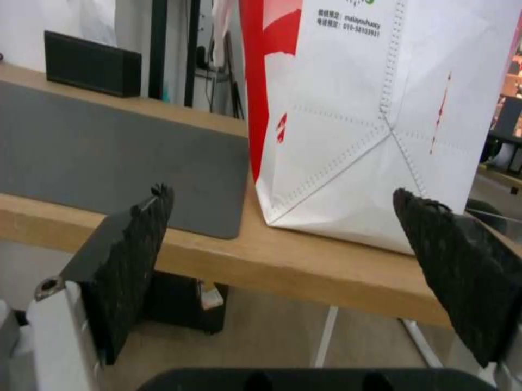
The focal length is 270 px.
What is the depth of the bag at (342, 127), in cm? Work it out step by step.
Actual size ≈ 24.0 cm
Edges: (249, 127), (489, 127)
Size in pixels = 489 - 249 = 240 px
Distance from the camera = focal length * actual size / size in pixels = 270 * 24.0 / 240 = 27.0 cm
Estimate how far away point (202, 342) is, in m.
1.16
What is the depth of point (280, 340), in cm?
128.6
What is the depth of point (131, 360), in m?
1.02
